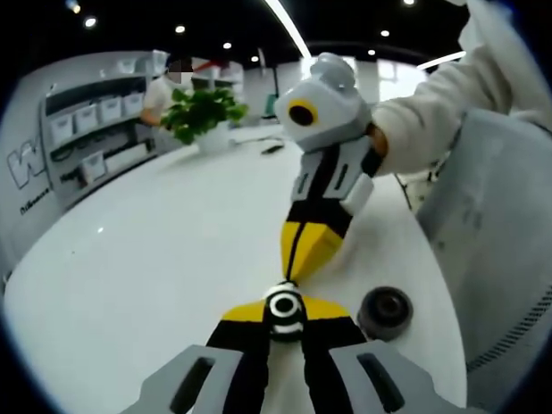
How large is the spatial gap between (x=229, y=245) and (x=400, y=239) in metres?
0.201

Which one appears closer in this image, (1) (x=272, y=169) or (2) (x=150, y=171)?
(1) (x=272, y=169)

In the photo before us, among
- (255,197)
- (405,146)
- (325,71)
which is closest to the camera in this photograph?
(325,71)

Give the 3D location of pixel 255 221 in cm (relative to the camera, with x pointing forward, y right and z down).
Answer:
(25.2, -2.7, 2.0)

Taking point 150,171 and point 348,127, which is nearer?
point 348,127

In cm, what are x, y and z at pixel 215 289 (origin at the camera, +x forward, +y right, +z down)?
(15.6, -5.6, 7.5)

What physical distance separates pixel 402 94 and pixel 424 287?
5.551 m

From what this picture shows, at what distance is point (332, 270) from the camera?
0.538 feet

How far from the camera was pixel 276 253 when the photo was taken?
19.3cm

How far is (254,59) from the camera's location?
157.58 inches

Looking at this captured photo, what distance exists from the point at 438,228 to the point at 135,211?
1.799ft

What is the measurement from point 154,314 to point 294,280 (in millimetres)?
134

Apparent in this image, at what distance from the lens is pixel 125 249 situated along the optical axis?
21.6 centimetres

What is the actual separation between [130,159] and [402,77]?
604.7cm

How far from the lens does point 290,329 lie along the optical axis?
104mm

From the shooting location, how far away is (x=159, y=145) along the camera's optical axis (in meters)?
1.980

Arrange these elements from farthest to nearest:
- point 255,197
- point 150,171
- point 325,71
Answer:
1. point 150,171
2. point 255,197
3. point 325,71

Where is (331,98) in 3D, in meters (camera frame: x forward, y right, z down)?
(0.126, 0.043, -0.085)

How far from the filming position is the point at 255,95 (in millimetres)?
4484

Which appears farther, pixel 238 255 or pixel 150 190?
pixel 150 190

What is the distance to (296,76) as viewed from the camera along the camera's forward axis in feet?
13.977

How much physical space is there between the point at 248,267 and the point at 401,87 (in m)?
5.639

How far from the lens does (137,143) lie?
7.021 ft
